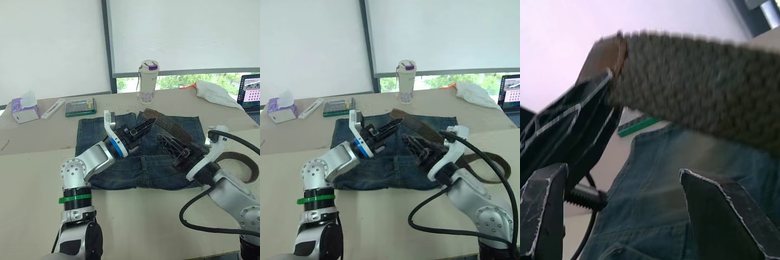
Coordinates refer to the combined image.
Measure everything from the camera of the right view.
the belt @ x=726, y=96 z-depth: 9.7 cm
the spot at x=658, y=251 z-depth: 30.3 cm
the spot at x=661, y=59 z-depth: 10.8 cm
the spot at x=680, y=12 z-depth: 77.8 cm
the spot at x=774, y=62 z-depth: 9.4 cm
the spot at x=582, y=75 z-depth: 13.6 cm
